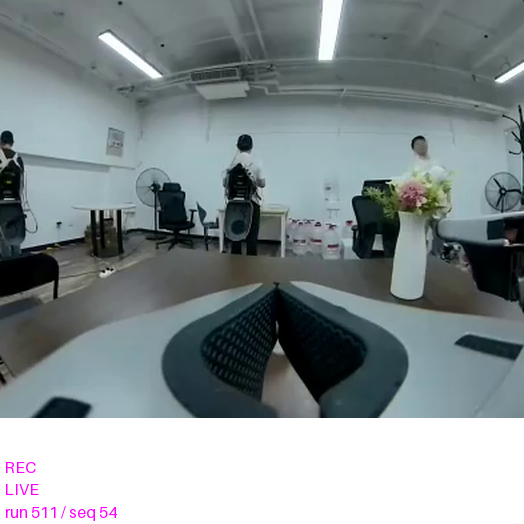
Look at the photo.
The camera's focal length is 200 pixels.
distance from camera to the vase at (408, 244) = 0.44 metres.
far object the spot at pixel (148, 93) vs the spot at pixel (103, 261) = The spot at pixel (148, 93).
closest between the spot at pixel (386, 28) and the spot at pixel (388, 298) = The spot at pixel (388, 298).
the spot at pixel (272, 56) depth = 2.98 metres.
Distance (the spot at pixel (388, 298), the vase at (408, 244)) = 0.16 metres.
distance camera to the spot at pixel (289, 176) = 3.40 metres.
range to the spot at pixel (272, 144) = 3.44 metres.
